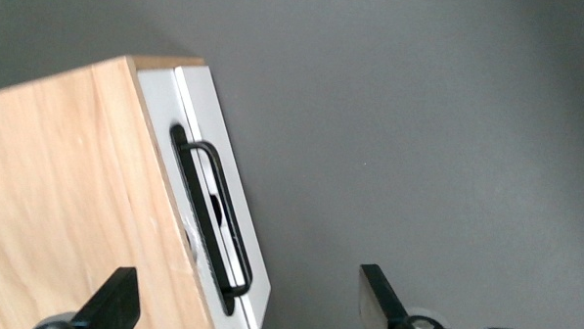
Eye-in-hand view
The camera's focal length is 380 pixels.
### Report the distance the handle at (x=236, y=229) lies ahead of the fingertips along the gripper's heading.
210 millimeters

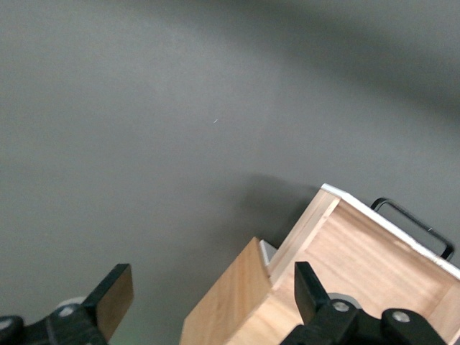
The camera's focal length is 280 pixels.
### Report the distance the drawer at (x=374, y=259) lies ahead of the fingertips along the gripper's heading.
314 millimeters

